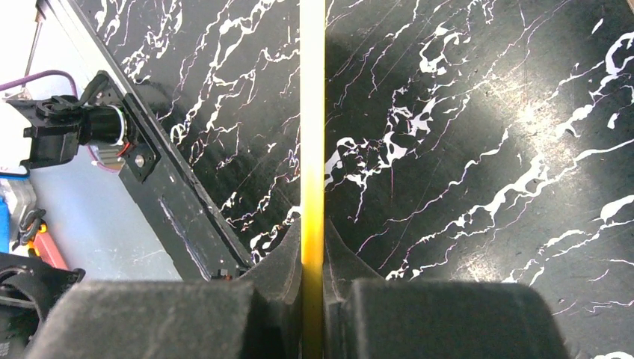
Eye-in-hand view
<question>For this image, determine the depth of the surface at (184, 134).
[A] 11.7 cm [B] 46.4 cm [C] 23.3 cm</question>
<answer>[B] 46.4 cm</answer>
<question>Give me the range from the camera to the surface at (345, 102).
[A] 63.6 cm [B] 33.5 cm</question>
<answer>[B] 33.5 cm</answer>
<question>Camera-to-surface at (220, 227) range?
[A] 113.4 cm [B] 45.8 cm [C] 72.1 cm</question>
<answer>[B] 45.8 cm</answer>
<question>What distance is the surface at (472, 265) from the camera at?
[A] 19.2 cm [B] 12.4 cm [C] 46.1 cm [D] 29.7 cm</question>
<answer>[D] 29.7 cm</answer>
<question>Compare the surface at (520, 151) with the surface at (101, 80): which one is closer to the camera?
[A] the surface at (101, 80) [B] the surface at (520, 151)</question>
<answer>[B] the surface at (520, 151)</answer>
